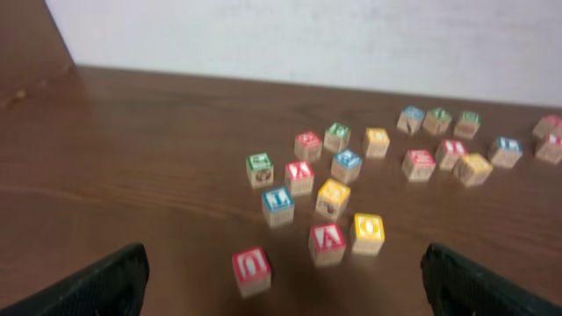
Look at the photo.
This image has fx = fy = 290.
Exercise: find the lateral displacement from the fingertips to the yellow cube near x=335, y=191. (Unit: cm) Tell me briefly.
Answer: It's 6.2 cm right.
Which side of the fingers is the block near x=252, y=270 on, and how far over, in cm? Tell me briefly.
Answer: That's 2.8 cm left.
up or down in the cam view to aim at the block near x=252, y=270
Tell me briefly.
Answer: Shift down, then it points at the block near x=252, y=270.
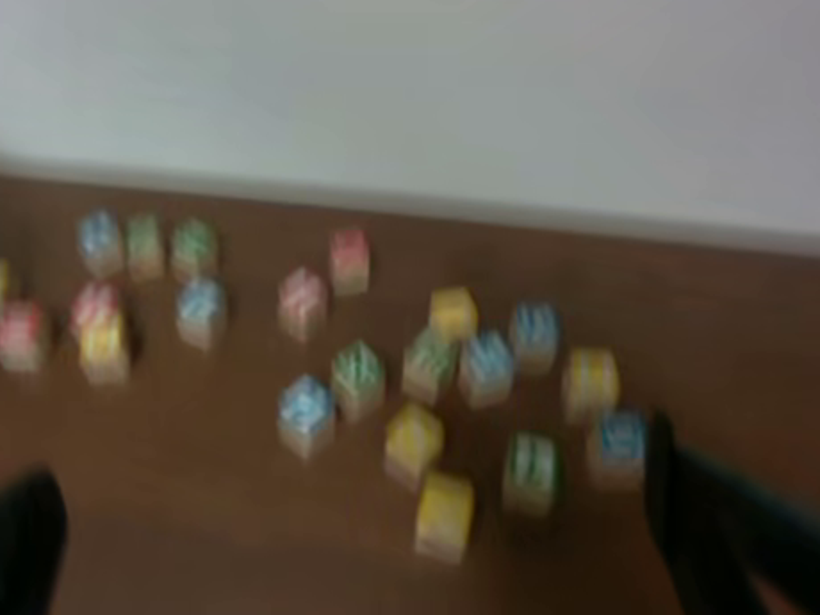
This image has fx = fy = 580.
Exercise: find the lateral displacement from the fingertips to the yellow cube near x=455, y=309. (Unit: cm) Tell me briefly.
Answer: It's 9.1 cm right.
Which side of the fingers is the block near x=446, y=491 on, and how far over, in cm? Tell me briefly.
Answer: That's 6.6 cm right.
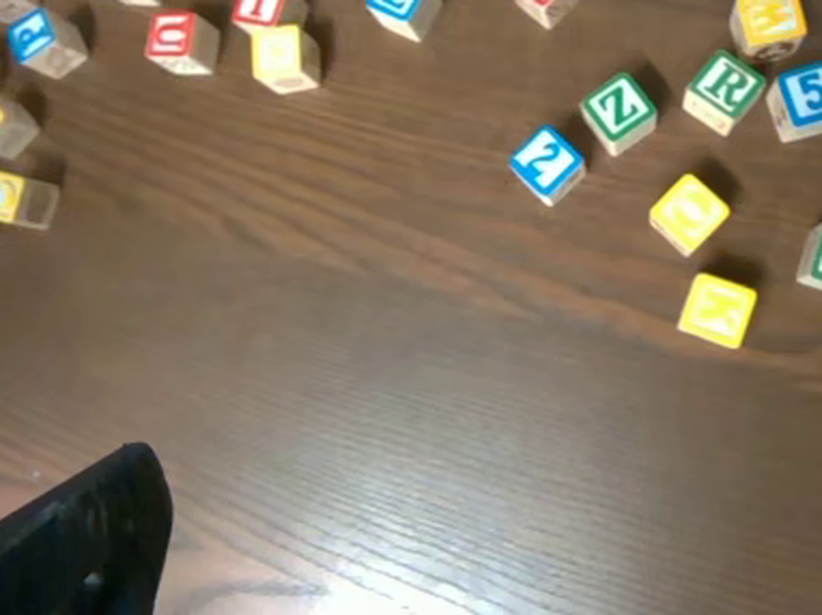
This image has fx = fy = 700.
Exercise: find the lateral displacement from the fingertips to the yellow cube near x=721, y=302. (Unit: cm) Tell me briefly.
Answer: It's 11.1 cm right.
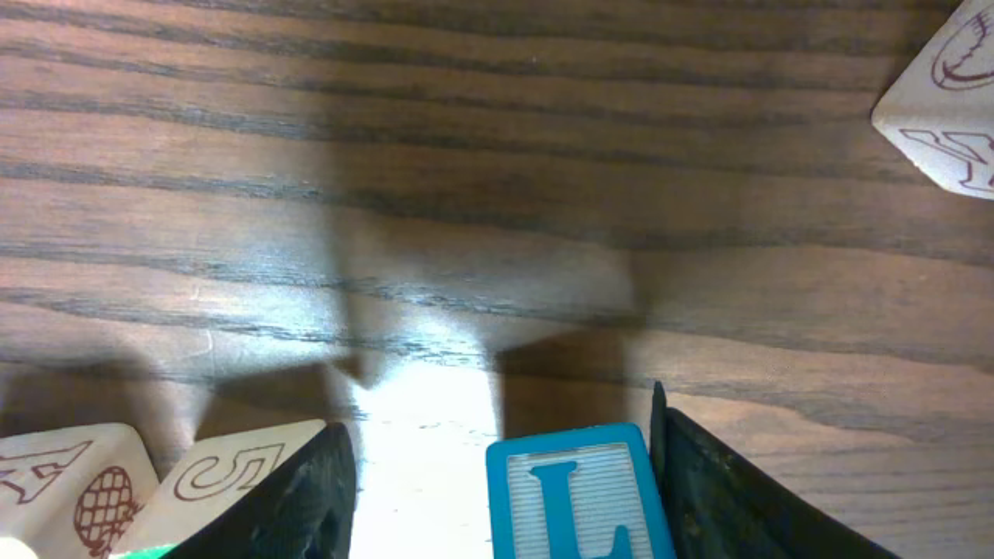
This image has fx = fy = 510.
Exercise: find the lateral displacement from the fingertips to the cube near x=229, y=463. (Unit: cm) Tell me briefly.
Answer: It's 5.3 cm left.
